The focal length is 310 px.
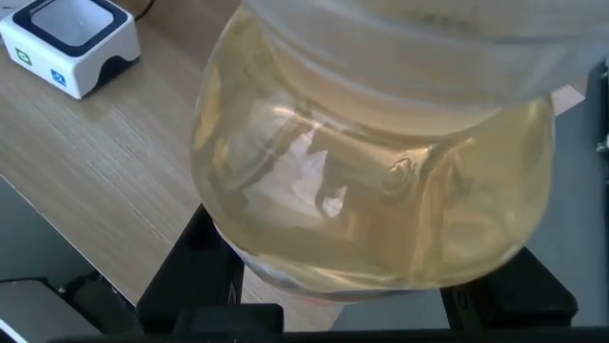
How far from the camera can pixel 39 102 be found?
35.6 centimetres

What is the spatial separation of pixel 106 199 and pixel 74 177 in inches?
1.64

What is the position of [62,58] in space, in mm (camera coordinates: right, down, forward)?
(-263, -121, 334)

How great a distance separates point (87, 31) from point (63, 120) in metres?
0.11

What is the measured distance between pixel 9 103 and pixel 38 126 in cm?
4.1

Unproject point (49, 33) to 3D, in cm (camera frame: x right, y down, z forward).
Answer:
(-28.2, -15.1, 34.1)

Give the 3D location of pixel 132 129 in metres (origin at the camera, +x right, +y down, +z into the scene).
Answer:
(-0.213, -0.051, 0.383)

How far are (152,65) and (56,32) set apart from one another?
0.12 m

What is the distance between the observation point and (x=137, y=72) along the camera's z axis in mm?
426

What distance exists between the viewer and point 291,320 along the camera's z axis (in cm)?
32.5

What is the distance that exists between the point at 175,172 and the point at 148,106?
0.10m

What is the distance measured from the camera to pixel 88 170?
0.34m

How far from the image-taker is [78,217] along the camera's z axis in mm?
316

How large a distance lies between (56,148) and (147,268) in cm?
17.0

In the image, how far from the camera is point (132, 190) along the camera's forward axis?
1.142 ft

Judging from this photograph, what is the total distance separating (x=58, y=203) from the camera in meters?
0.32

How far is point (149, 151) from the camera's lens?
0.38 m

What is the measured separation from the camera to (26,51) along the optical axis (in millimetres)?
336
